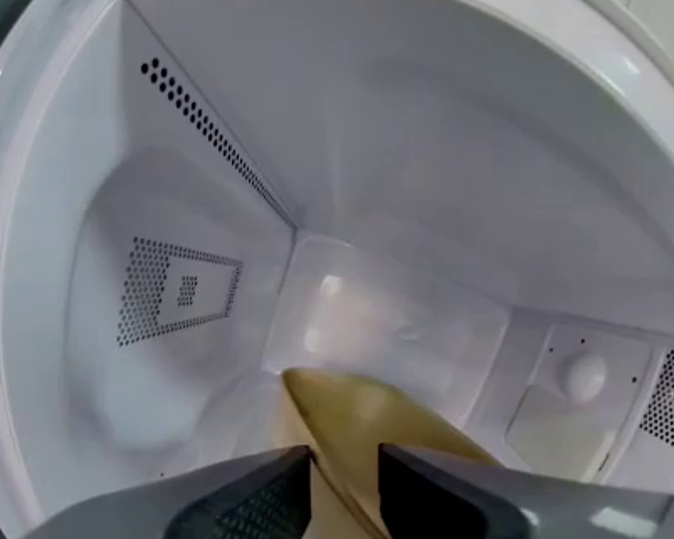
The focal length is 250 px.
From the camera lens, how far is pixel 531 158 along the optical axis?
8.5 centimetres

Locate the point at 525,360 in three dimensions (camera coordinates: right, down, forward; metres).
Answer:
(0.200, 0.088, 0.216)

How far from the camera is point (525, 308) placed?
0.245 meters

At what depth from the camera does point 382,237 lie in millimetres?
241

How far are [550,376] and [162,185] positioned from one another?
0.303m

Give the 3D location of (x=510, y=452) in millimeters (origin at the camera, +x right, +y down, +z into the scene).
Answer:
(168, 168, 170)

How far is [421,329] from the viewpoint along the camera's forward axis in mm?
289

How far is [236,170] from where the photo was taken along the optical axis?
126mm

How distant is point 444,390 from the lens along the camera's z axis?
28.0cm

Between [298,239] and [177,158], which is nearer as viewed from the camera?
[177,158]

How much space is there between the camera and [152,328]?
0.127 m

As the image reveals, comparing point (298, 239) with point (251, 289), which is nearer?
point (251, 289)

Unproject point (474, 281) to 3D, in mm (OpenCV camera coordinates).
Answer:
(147, 8, 251)

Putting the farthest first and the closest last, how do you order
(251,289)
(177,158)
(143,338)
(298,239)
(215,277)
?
(298,239) → (251,289) → (215,277) → (143,338) → (177,158)

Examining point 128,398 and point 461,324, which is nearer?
point 128,398

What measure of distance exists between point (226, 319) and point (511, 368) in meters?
0.304

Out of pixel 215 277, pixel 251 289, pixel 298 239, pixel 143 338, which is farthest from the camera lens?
pixel 298 239

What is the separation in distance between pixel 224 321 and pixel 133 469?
0.474ft

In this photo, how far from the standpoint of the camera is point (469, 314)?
0.280 meters

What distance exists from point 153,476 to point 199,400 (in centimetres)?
6.9

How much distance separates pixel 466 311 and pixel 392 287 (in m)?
0.095

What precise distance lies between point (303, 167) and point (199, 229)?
0.236 feet

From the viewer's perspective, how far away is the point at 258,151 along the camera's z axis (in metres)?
0.130
